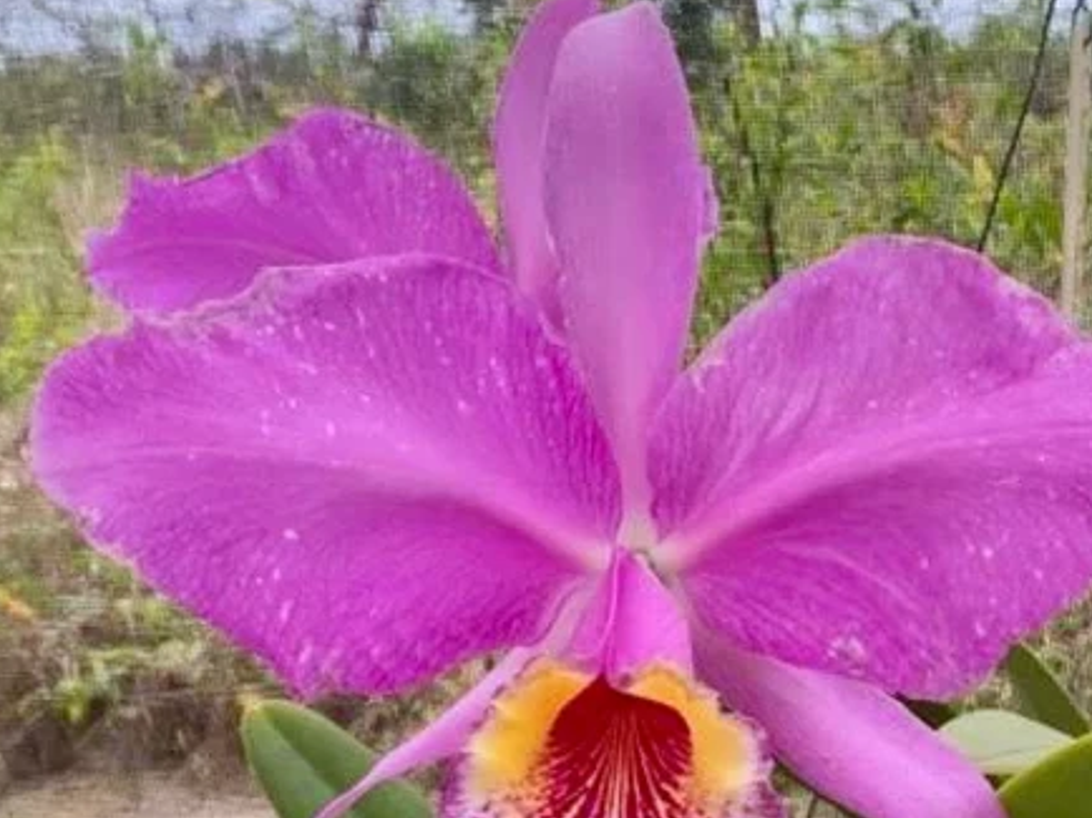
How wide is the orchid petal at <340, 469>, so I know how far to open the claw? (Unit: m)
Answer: I'd estimate 0.064m.
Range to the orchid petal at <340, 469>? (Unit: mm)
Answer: 449mm from the camera.
